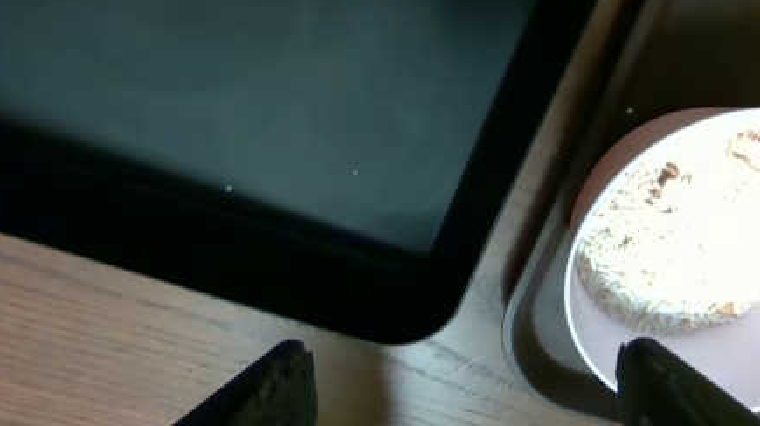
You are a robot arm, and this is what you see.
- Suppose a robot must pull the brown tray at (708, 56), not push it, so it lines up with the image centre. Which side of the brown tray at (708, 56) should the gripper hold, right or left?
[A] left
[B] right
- A
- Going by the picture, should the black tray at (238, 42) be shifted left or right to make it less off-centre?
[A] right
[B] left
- A
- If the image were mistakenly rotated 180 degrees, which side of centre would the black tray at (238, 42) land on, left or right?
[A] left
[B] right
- B
